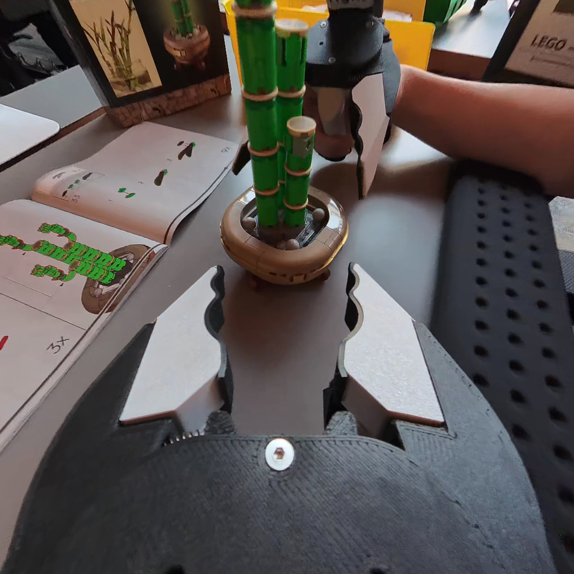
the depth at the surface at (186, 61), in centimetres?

The surface at (186, 61) sits about 34.1 centimetres away.

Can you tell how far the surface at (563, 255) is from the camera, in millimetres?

Its depth is about 368 millimetres.

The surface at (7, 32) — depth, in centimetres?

It's 113.0 centimetres away.

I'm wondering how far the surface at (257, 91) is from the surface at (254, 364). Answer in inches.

6.5 inches or so.

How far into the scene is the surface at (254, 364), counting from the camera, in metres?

It's about 0.183 metres away.

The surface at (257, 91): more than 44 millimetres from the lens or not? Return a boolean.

True

